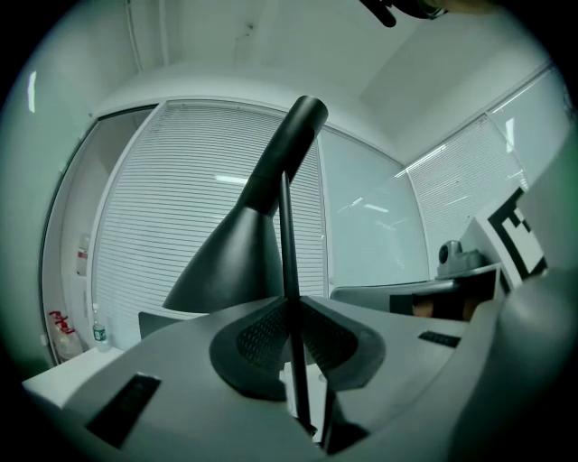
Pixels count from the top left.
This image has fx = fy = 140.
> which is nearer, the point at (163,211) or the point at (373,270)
The point at (163,211).
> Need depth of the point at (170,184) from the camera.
523mm.
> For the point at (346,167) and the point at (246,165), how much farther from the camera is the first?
240mm.
